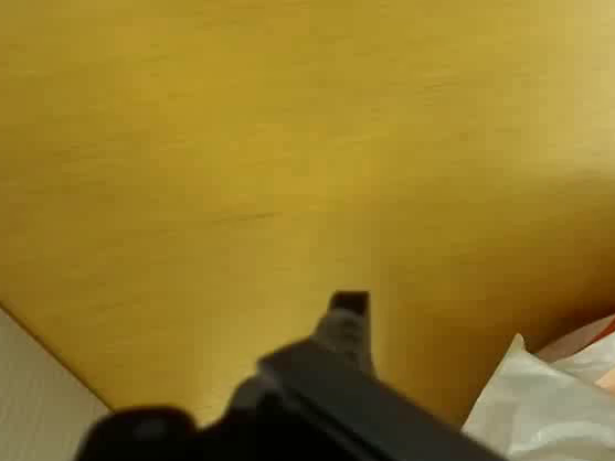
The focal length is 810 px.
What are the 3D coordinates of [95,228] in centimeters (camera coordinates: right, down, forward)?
(-12.0, -0.1, 49.6)

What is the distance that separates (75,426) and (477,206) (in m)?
0.274

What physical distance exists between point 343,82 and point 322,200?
0.075m

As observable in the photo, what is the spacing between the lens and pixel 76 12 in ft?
1.439

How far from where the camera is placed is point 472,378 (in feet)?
1.825

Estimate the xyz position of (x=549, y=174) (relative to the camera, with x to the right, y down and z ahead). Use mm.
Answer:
(150, -35, 487)

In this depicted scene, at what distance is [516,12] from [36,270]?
0.316 meters

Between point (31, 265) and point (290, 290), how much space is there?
15.0 cm

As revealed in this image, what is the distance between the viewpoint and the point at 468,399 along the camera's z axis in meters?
0.564

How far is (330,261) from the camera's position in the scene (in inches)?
20.13

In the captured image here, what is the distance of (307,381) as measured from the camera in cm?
11.6

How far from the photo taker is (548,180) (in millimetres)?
489

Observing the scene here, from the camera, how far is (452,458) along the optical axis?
8.9 cm

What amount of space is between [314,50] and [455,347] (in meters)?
0.225

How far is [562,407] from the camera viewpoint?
39.3 cm

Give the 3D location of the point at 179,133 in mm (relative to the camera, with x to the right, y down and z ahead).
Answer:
(-70, -54, 470)

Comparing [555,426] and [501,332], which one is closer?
[555,426]

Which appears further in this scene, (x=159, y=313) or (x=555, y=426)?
(x=159, y=313)

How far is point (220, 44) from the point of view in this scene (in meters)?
0.447
